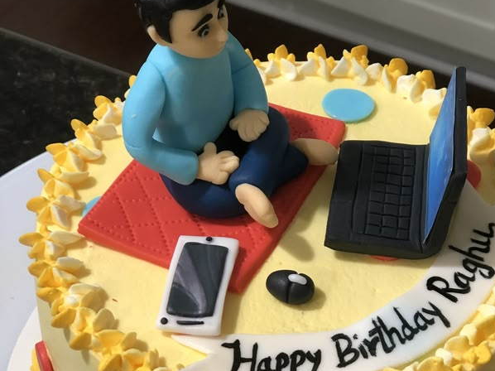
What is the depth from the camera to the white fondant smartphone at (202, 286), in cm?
35.1
